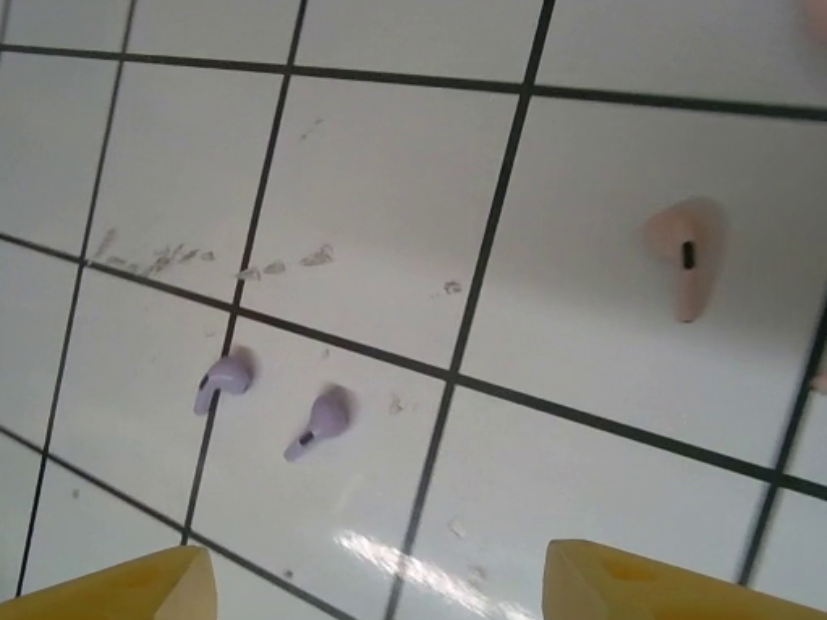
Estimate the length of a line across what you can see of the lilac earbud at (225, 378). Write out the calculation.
Actual span ≈ 2.4 cm
Endpoints: (197, 395), (246, 367)
Apparent span = sqrt((246 - 197)^2 + (395 - 367)^2) = 56 px
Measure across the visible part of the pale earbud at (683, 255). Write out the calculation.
Actual span ≈ 3.2 cm
Endpoints: (669, 207), (701, 311)
Apparent span = sqrt((701 - 669)^2 + (311 - 207)^2) = 109 px
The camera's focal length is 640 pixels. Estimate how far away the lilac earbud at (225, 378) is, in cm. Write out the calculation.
Distance from the camera = focal length * actual span / apparent span = 640 * 2.4 / 56 = 27.4 cm
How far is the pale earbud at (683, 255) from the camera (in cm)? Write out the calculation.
Distance from the camera = focal length * actual span / apparent span = 640 * 3.2 / 109 = 18.8 cm
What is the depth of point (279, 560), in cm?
25.6
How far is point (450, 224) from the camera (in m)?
0.23
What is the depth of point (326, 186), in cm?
24.9
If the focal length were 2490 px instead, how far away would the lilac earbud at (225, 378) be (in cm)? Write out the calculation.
Distance from the camera = focal length * actual span / apparent span = 2490 * 2.4 / 56 = 106.7 cm
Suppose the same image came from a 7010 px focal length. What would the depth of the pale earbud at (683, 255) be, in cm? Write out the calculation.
Distance from the camera = focal length * actual span / apparent span = 7010 * 3.2 / 109 = 205.8 cm
